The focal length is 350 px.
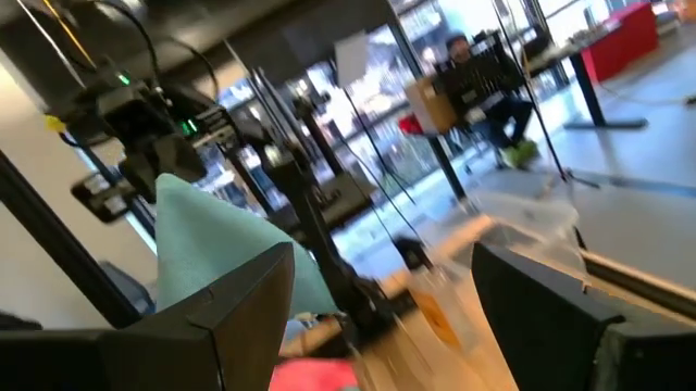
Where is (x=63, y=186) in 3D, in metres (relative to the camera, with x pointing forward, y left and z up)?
(3.081, 2.576, 0.080)

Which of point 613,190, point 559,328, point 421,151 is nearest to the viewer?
point 559,328

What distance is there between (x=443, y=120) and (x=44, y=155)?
3353 millimetres

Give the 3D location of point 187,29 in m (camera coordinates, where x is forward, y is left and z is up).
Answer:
(3.189, 1.527, 1.512)

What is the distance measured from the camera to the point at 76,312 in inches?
113.95

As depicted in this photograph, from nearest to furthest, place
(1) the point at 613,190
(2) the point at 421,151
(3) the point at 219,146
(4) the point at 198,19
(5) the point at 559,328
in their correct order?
(5) the point at 559,328 → (3) the point at 219,146 → (1) the point at 613,190 → (4) the point at 198,19 → (2) the point at 421,151

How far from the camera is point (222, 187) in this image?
3.486 meters

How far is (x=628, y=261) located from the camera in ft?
5.502

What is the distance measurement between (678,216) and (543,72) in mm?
1255

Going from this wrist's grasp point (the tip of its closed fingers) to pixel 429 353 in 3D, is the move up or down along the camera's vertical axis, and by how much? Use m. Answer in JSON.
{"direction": "down", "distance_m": 0.265}

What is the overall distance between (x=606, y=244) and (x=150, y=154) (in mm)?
2158

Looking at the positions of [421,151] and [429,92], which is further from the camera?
[421,151]

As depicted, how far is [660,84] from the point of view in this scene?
10.124ft

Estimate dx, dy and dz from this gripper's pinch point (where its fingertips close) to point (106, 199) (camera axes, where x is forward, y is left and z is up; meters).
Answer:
(0.277, 0.286, 0.014)

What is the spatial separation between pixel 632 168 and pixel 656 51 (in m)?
2.506

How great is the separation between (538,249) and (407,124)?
254.3cm

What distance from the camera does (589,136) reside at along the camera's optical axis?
2.965 m

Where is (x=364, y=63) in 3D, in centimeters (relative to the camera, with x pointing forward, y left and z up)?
(338.9, -9.7, 127.1)

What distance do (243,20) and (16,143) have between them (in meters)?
2.195

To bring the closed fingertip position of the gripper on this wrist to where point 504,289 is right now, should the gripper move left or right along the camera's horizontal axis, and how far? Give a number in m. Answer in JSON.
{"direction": "right", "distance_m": 0.027}

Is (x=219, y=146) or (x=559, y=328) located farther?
(x=219, y=146)

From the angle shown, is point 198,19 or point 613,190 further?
point 198,19

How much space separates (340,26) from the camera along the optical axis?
347.2 cm

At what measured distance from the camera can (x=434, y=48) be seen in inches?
146.38

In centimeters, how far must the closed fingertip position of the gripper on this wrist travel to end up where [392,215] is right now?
349.2

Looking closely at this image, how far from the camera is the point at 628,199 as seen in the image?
2.059m

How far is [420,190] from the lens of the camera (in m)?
3.740
